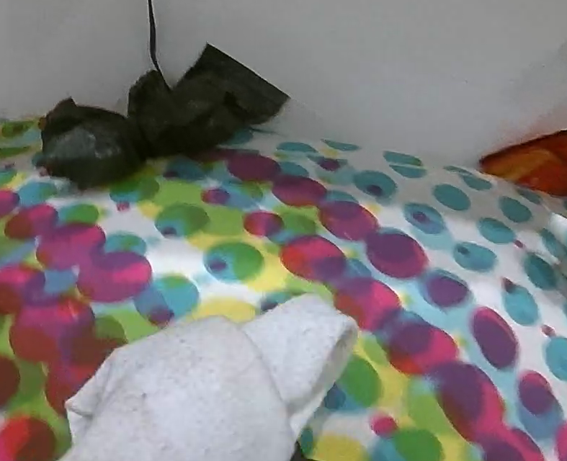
what's the real distance the white sock roll located at (190, 420) to point (9, 361)
Answer: It's about 9.5cm.
Tell me the distance from the viewpoint to the black crumpled bag located at (155, 123).
Answer: 21.8cm or so.
How far is the black crumpled bag located at (155, 123) from the polka-dot cloth located at (486, 312)?
Answer: About 18.3cm.
The polka-dot cloth located at (486, 312) or the white sock roll located at (190, 420), farther from camera?
Answer: I think the polka-dot cloth.
What's the 3D distance point (208, 409) to point (275, 133)?
Answer: I get 21.5cm.
Looking at this photo, would you say point (259, 446) is nearer to the camera than point (9, 361)? Return a boolean.
Answer: true
Compared with point (275, 133), is point (263, 385) closer to the camera? Return a boolean.
Answer: true
